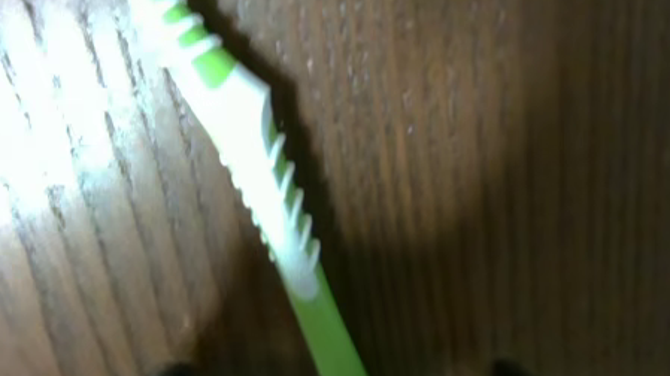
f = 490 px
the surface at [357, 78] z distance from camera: 8.0cm
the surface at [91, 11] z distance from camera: 7.5cm
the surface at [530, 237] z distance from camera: 9.1cm
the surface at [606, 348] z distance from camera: 9.9cm
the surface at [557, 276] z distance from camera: 9.3cm
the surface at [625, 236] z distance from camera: 9.1cm
